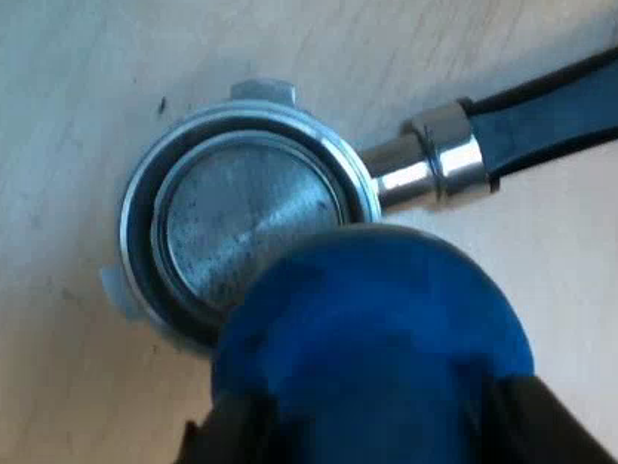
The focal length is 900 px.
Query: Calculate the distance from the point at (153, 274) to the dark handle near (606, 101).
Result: Straight line: 4.6 inches.
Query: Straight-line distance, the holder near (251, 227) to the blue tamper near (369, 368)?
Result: Around 4.5 inches.
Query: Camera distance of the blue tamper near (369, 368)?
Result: Somewhere near 4.3 inches.
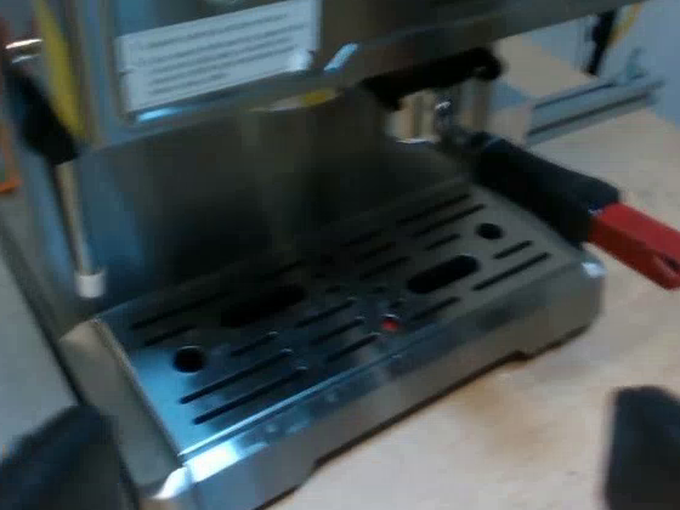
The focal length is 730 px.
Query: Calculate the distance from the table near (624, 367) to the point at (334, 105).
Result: Straight line: 10.0 inches.
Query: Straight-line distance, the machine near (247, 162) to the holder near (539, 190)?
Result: Around 6.5 inches.
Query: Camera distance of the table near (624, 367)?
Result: Somewhere near 19.0 inches.
